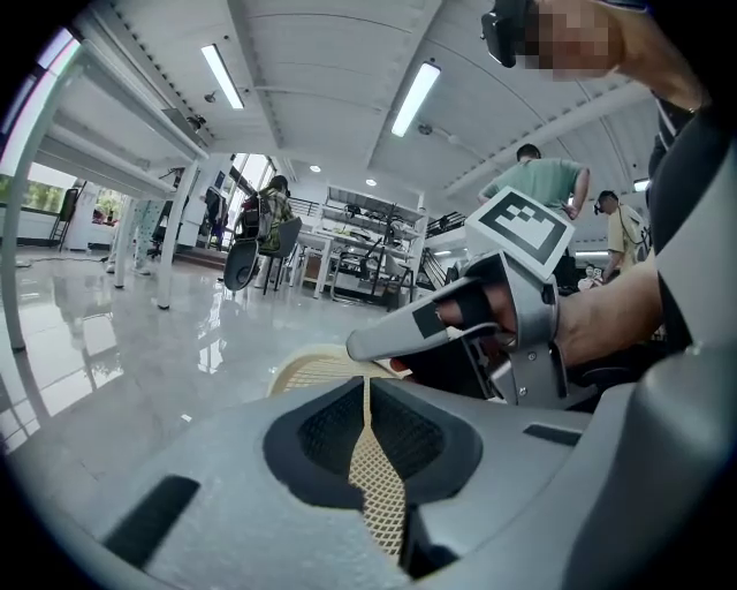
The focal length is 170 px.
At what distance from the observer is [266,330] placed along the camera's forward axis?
780mm

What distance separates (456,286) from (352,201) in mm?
3621

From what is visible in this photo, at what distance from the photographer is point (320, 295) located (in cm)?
249.2

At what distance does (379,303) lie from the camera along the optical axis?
303.4cm

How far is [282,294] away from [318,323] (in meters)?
0.95

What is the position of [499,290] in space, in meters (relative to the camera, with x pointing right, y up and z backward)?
(0.084, 0.000, -0.095)

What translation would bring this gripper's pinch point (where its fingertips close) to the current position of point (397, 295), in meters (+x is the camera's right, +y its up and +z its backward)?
(0.489, -0.022, -2.657)

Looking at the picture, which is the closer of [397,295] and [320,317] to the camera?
[320,317]

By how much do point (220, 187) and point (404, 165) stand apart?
197.45 inches

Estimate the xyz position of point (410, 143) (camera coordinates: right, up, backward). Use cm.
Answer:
(77.1, 261.3, -249.4)

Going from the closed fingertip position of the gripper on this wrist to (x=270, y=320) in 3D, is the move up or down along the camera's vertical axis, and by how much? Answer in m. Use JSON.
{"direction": "down", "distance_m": 0.119}

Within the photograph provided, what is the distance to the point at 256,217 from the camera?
133.4 centimetres

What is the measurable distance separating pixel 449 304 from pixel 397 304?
2797 millimetres

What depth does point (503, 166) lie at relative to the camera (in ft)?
6.85

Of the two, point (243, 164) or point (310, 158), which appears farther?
point (243, 164)

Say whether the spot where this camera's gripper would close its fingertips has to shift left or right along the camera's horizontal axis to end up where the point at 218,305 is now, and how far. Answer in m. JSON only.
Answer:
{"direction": "left", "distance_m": 0.930}

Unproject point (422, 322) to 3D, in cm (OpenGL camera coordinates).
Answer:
(3.5, -2.0, -10.8)

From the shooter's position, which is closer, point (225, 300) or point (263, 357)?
point (263, 357)

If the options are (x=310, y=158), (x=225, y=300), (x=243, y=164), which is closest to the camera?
(x=225, y=300)

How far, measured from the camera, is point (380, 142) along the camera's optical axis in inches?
103.66

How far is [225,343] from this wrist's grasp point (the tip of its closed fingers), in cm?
69.9

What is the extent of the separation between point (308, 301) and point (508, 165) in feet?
12.73

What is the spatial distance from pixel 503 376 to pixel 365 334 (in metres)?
0.10

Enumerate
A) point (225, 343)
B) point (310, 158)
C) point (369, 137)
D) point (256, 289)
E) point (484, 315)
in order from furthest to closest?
point (310, 158)
point (369, 137)
point (256, 289)
point (225, 343)
point (484, 315)

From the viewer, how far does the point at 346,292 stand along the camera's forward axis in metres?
3.10

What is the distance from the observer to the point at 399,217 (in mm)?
3101

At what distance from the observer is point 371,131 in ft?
7.89
